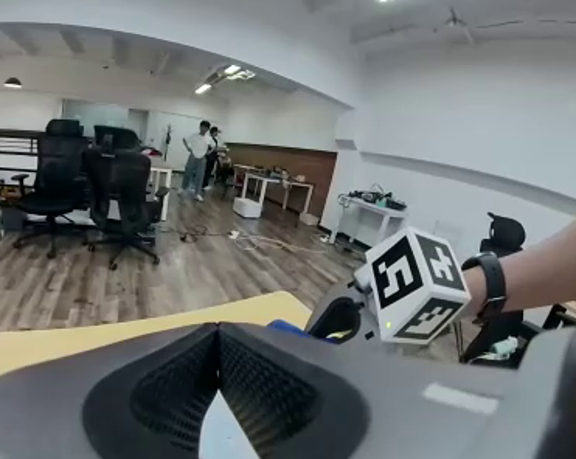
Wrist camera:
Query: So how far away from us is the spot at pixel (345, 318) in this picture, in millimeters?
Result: Looks like 317 millimeters.
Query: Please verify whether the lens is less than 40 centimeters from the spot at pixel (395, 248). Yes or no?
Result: yes
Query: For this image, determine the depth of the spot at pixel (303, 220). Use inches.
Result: Depth: 190.3 inches.
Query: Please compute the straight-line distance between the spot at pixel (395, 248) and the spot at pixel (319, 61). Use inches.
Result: Somewhere around 143.9 inches.
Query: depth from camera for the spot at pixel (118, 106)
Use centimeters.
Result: About 361.1 centimeters.
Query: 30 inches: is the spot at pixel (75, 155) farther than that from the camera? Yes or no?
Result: yes
